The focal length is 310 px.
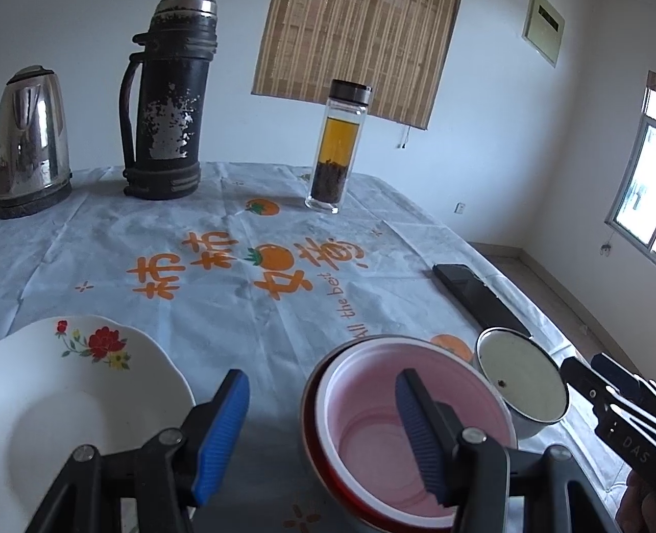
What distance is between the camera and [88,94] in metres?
1.100

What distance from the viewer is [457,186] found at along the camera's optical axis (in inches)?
90.34

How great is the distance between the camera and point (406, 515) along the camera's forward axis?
0.090 m

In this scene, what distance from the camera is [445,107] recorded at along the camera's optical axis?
1889 millimetres

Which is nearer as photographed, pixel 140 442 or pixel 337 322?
pixel 140 442

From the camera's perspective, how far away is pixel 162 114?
0.365 metres

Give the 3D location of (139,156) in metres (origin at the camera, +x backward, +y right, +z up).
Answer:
(-0.396, -0.286, 0.176)

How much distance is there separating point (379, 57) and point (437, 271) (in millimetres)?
1759

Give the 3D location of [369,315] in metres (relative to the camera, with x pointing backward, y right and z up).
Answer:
(-0.304, 0.041, -0.048)

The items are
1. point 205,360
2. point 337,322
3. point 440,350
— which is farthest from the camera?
point 337,322

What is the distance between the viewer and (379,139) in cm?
189.7

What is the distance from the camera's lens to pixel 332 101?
0.433m

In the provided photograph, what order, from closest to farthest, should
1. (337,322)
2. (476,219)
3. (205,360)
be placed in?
1. (205,360)
2. (337,322)
3. (476,219)

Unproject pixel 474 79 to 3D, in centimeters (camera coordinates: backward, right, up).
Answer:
(-180.9, 106.2, 139.1)

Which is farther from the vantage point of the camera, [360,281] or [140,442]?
[360,281]

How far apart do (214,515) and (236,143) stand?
179.5cm

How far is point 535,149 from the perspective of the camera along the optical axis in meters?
2.321

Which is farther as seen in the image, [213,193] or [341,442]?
[213,193]

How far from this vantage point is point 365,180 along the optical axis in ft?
2.504

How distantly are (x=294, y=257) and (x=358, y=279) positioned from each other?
7.8cm

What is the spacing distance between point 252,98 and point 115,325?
170.4cm

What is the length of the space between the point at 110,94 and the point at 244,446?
5.947 ft

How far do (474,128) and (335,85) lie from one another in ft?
6.968
